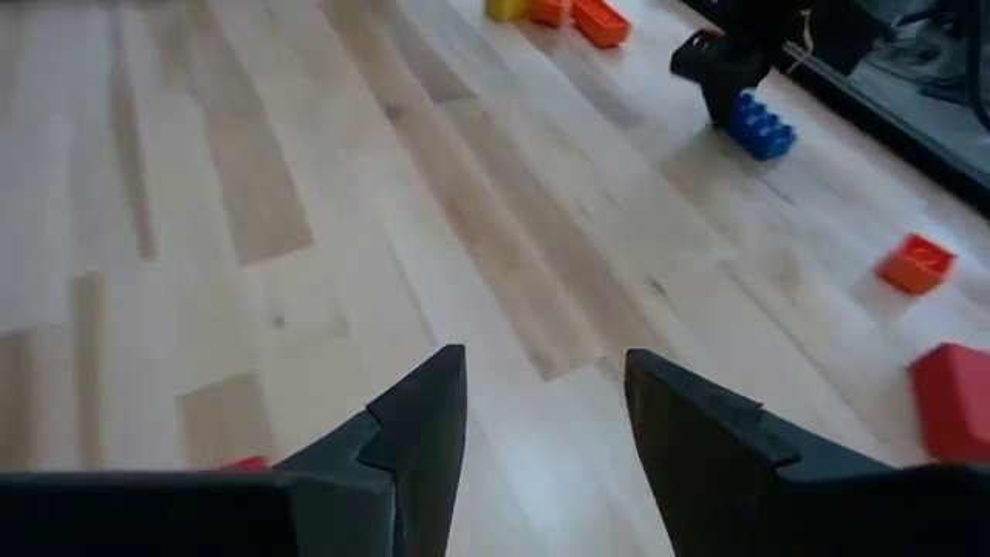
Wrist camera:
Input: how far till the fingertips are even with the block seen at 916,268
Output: Approximately 22.0 centimetres.
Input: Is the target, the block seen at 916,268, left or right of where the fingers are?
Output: Right.
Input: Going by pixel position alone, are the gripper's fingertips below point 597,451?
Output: No.
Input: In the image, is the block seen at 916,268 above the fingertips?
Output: Yes.
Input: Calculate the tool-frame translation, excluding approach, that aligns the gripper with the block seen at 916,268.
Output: Right: 26.5 centimetres, down: 5.6 centimetres.
